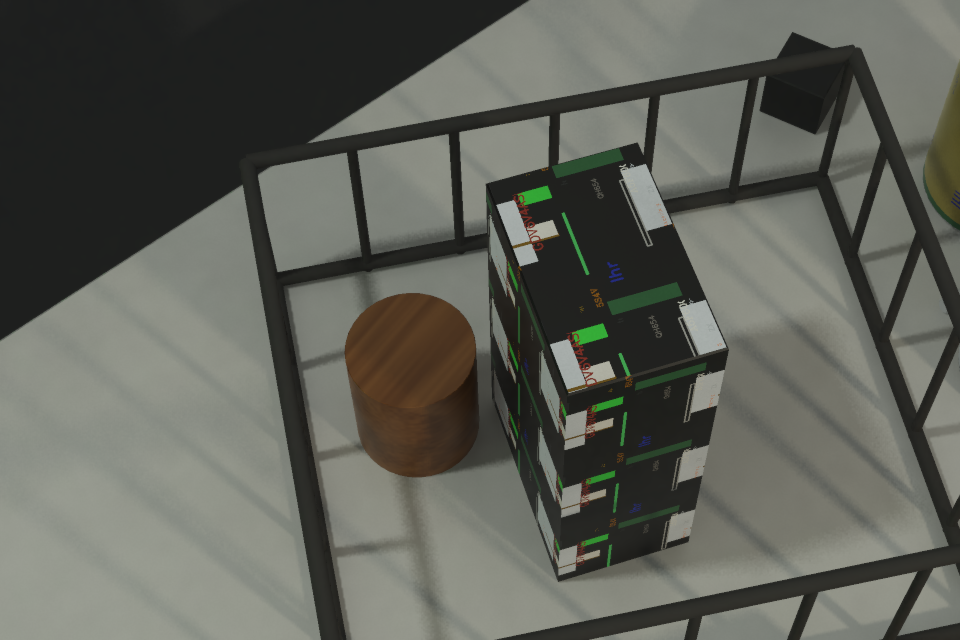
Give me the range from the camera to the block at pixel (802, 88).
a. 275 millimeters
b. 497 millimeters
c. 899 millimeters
c
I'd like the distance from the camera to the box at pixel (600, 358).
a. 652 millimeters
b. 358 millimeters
a
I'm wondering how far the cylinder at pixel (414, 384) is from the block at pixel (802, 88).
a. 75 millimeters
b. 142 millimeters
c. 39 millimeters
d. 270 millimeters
d
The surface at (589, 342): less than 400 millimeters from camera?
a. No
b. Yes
a
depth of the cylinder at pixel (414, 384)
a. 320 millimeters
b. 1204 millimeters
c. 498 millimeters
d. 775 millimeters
d
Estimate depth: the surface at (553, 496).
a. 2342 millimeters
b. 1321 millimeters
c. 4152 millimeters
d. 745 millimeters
d
